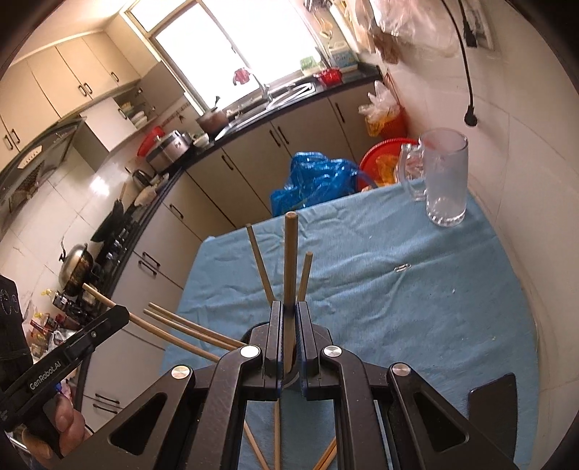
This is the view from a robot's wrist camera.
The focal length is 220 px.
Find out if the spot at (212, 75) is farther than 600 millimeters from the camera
Yes.

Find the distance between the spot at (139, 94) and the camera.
About 1308 millimeters.

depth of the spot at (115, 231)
About 1073 millimeters.

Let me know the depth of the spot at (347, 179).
About 650 millimeters.

